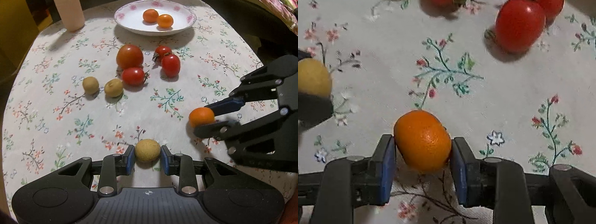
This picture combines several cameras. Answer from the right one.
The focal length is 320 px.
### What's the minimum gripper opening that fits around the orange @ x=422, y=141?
Somewhere near 2.2 cm.

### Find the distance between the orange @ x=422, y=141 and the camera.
The depth is 13.1 cm.

